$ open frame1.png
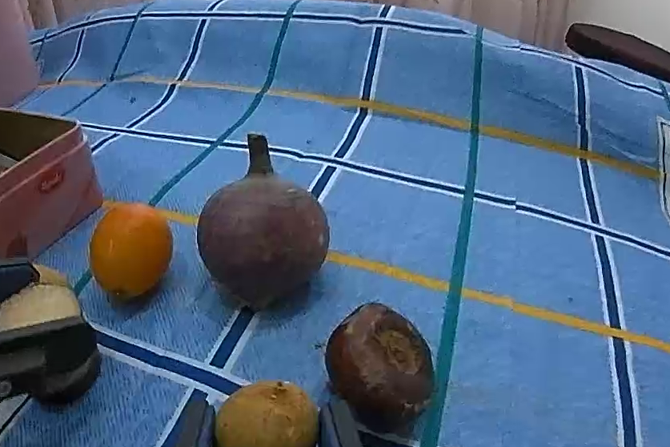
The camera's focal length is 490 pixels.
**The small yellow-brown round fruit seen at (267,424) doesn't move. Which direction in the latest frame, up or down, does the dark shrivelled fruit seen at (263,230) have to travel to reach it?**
down

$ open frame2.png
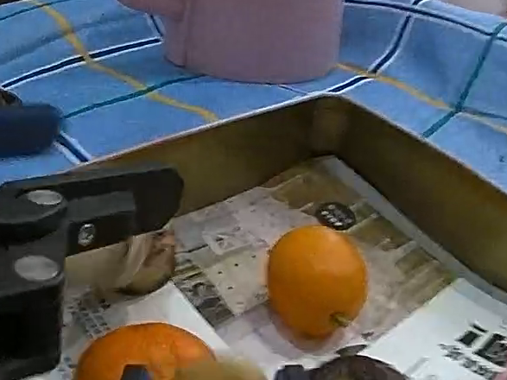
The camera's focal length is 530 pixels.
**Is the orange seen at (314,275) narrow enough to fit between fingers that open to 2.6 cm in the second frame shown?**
No

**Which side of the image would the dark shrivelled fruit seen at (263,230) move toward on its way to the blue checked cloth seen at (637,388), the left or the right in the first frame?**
right

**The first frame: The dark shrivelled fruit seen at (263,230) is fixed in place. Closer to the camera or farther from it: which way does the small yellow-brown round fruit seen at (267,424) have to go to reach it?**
farther

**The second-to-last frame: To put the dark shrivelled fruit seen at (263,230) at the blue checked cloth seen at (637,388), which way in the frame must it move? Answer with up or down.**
down

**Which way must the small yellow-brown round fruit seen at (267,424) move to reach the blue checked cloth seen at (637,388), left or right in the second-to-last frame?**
right

